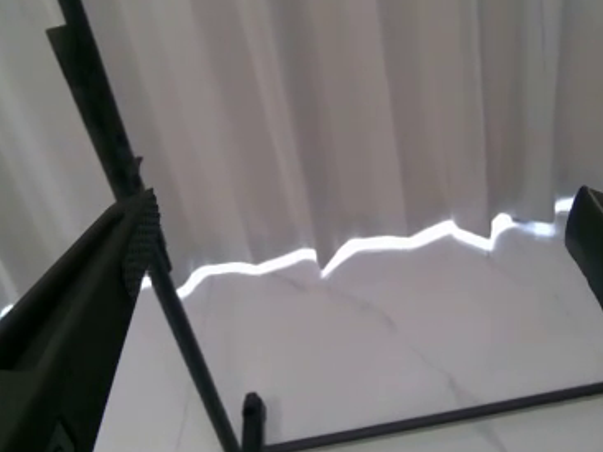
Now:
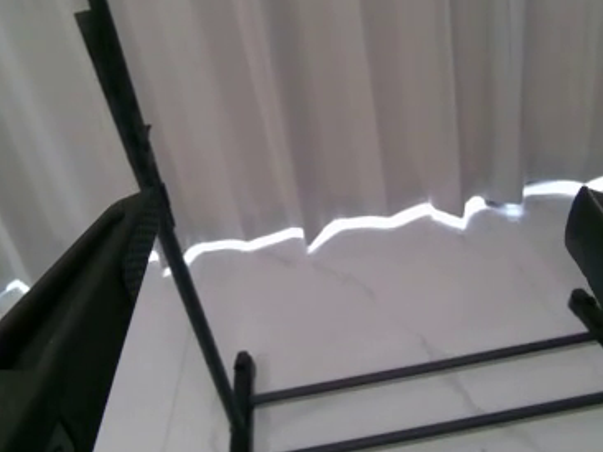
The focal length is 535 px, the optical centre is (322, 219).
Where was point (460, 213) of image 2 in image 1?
[487, 233]
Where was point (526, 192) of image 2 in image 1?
[557, 209]
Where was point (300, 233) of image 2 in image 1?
[313, 255]
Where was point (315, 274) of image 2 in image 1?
[329, 301]
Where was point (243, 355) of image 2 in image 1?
[251, 397]
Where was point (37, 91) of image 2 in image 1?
[28, 106]
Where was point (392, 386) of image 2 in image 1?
[418, 437]
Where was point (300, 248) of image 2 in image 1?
[313, 271]
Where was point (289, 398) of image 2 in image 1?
[303, 449]
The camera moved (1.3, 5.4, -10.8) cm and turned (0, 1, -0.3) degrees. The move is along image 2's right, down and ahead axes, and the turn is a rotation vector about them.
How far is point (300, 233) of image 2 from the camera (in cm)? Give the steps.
In image 1: (313, 255)
Lens distortion: small
With the camera's turn undone = (313, 255) rotated by (0, -1, 0.3) degrees = (303, 255)
Disparity in y = 255 - 233 = 22 px
Pixels from centre = 255 - 219 = 36 px
Depth = (focal length * move down - pixels from centre * move ahead) / disparity = (535 * 5.4 - 36 * (-10.8)) / 22 = (2889 - (-388.8)) / 22 = 3277.8 / 22 = 149.0 cm
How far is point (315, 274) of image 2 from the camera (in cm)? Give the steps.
In image 1: (329, 301)
Lens distortion: small
With the camera's turn undone = (329, 301) rotated by (0, -1, 0.3) degrees = (319, 301)
Disparity in y = 301 - 274 = 27 px
Pixels from centre = 301 - 219 = 82 px
Depth = (focal length * move down - pixels from centre * move ahead) / disparity = (535 * 5.4 - 82 * (-10.8)) / 27 = (2889 - (-885.6)) / 27 = 3774.6 / 27 = 139.8 cm
